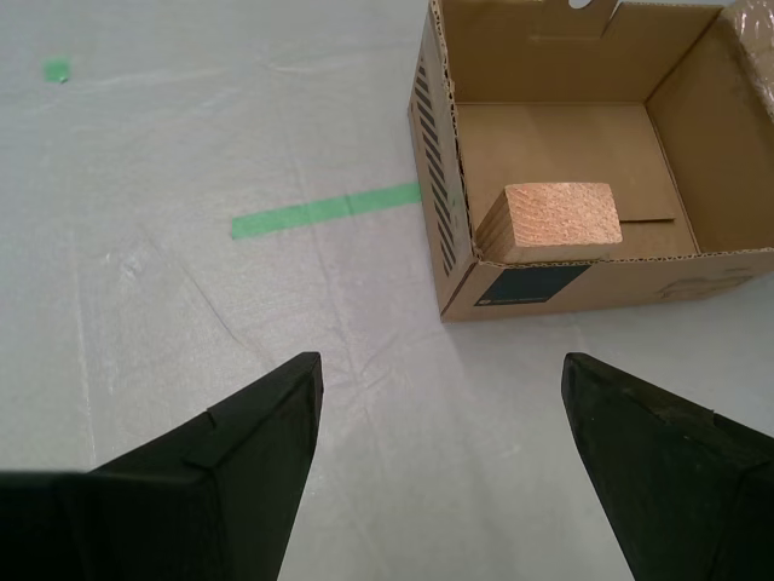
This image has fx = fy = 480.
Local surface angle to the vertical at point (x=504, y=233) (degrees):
2
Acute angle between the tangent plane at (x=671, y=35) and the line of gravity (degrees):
3
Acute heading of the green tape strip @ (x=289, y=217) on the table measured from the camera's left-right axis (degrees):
17
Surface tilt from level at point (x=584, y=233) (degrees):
6
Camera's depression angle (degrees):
68
